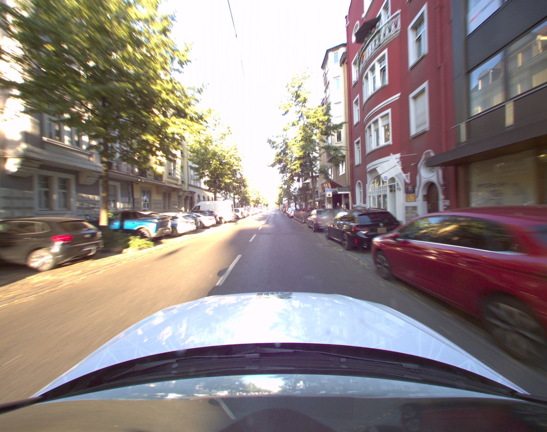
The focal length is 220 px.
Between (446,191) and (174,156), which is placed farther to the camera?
(174,156)

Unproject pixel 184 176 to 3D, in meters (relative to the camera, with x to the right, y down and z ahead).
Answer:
(-12.29, -5.38, 30.06)

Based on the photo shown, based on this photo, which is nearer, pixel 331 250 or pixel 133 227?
pixel 331 250

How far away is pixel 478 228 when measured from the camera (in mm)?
2762

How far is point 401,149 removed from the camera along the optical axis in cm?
1277

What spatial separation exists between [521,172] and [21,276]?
47.3 ft

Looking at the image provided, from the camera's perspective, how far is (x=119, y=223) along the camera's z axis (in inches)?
427

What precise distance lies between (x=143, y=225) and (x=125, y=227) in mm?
860

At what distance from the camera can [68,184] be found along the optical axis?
13.3 m

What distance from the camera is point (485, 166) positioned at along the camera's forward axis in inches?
314

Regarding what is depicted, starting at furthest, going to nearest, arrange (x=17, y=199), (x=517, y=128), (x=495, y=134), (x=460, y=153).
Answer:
(x=17, y=199), (x=460, y=153), (x=495, y=134), (x=517, y=128)

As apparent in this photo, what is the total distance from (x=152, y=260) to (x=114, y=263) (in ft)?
3.51

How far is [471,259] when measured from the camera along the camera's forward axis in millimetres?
2639

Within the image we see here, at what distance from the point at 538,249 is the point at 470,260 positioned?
0.61 metres

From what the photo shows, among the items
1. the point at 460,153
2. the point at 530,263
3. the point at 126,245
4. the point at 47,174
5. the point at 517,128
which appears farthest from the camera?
the point at 47,174

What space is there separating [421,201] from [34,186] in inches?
779

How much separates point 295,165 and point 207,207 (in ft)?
39.2

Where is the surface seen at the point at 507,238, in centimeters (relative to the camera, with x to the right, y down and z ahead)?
(248, 24, 239)

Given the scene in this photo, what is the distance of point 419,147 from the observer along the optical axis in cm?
1120

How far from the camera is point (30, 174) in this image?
35.3 ft

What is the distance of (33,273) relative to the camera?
604cm

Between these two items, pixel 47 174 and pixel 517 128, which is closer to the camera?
pixel 517 128

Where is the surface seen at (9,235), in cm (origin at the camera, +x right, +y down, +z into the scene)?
(-746, 52, 620)
